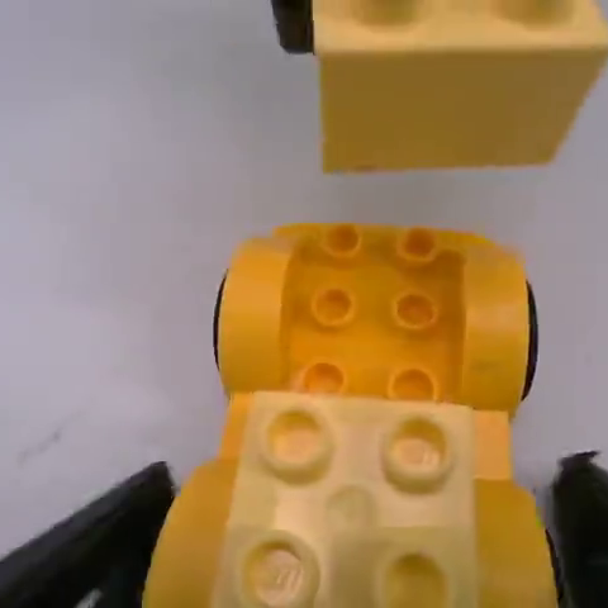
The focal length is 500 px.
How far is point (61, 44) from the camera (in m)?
0.186
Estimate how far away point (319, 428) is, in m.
0.069
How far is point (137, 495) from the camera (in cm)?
7.9
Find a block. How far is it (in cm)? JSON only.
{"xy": [433, 82], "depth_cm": 5.4}
